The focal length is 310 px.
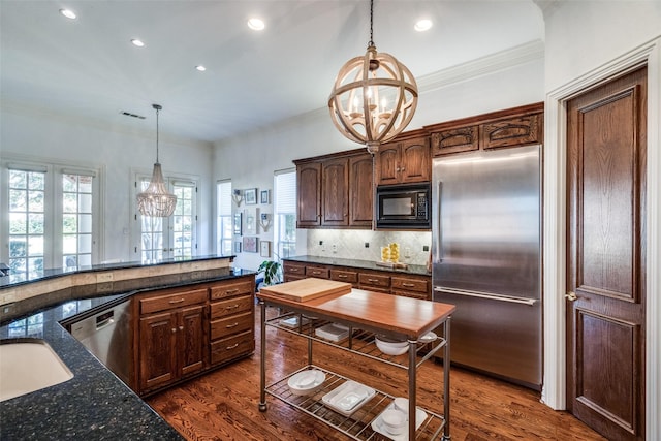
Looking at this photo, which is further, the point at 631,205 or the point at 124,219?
the point at 124,219

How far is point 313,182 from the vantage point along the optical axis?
465cm

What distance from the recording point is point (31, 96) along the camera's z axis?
169 inches

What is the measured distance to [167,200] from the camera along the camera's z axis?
4.31 m

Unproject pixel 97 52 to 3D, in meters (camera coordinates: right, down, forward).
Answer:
(-2.39, -1.73, 3.17)

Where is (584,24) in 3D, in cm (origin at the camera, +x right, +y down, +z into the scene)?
(185, -143, 225)

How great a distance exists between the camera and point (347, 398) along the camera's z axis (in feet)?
7.42

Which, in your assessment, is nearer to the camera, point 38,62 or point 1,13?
point 1,13

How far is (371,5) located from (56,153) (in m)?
5.30

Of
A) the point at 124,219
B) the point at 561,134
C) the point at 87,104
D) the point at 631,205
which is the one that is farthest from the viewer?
the point at 124,219

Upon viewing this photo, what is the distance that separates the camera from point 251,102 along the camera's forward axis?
4.61 meters

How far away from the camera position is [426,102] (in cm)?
392

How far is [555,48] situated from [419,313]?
7.92 ft

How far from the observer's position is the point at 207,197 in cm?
689

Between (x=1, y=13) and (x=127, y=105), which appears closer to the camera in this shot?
(x=1, y=13)

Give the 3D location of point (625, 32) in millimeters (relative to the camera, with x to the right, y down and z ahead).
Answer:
(1858, -1184, 1946)

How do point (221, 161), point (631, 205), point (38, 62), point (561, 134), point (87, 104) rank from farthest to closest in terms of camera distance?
point (221, 161) → point (87, 104) → point (38, 62) → point (561, 134) → point (631, 205)

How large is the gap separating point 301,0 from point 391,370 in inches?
135

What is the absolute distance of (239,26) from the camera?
279 cm

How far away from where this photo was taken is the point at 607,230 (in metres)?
2.13

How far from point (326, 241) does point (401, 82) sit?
11.3 ft

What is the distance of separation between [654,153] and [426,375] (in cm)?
244

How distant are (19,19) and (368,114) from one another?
325cm
